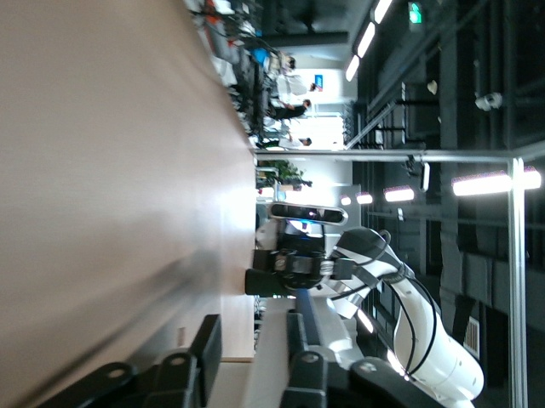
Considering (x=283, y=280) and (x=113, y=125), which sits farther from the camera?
(x=283, y=280)

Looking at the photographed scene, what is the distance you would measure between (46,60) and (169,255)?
246 mm

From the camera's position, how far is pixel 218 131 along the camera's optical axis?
69.2 cm

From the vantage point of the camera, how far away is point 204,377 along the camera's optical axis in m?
0.124

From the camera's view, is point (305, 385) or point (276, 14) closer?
point (305, 385)

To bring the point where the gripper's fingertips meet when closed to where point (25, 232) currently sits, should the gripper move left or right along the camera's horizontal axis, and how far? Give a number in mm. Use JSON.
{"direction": "left", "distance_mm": 120}

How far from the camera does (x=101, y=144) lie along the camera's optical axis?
243 millimetres

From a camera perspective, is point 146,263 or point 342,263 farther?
point 342,263

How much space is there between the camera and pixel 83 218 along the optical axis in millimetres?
220

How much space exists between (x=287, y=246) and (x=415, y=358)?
18.44 inches

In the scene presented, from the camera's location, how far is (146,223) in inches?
12.83

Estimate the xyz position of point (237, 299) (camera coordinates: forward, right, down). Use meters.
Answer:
(0.975, -0.112, 0.272)

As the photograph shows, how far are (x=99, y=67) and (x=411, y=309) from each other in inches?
27.44

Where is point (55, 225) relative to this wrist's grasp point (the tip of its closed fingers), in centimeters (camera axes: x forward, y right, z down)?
(2.9, -12.0, -5.2)

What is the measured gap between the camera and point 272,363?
0.222 metres

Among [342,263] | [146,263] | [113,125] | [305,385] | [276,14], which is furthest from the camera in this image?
[276,14]

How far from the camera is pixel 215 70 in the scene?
25.97 inches

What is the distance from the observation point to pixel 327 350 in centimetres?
21.3

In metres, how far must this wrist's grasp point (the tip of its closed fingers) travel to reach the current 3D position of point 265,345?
0.096

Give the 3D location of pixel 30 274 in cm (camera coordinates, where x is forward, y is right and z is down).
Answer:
(17.4, -13.0, 3.6)

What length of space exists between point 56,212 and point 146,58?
20.0 cm

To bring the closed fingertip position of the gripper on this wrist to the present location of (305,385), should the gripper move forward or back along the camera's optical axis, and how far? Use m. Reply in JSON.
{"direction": "back", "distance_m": 0.067}

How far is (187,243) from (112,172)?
220 millimetres

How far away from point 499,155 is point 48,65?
1.635 meters

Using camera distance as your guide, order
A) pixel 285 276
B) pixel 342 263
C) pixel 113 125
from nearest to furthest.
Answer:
pixel 113 125, pixel 285 276, pixel 342 263

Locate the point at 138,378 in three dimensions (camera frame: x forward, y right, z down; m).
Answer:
(0.113, -0.047, 0.059)

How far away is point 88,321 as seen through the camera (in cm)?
22.6
